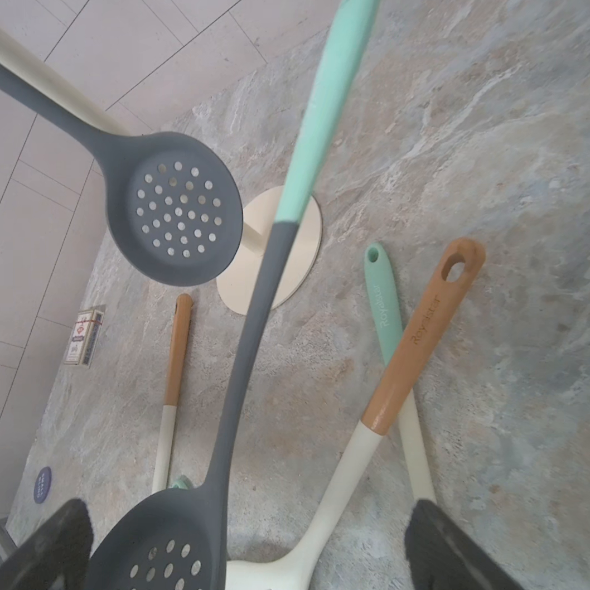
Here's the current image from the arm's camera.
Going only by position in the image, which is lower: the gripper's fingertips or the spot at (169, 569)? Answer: the spot at (169, 569)
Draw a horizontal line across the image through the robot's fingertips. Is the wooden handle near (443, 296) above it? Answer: yes
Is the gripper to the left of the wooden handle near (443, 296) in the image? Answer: yes
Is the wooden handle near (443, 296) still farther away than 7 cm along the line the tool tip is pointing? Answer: yes
